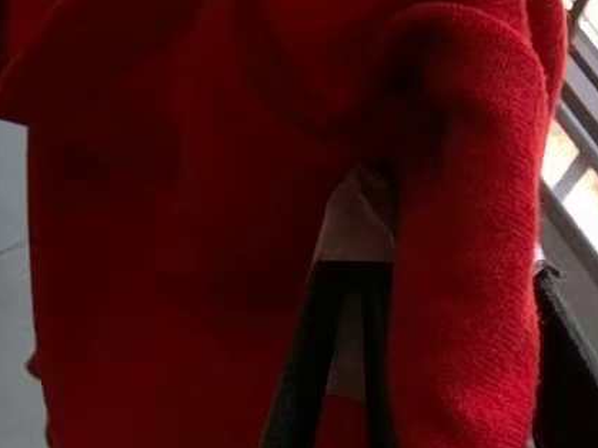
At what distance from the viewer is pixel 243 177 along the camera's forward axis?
0.13m

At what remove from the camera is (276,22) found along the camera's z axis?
0.364ft

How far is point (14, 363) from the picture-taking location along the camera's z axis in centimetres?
133.1

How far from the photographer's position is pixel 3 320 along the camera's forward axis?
4.460 ft

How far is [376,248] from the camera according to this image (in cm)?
11.4

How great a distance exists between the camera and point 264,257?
13.8cm

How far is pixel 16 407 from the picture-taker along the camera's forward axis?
1.30 meters

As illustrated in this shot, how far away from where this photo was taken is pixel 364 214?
11.7cm
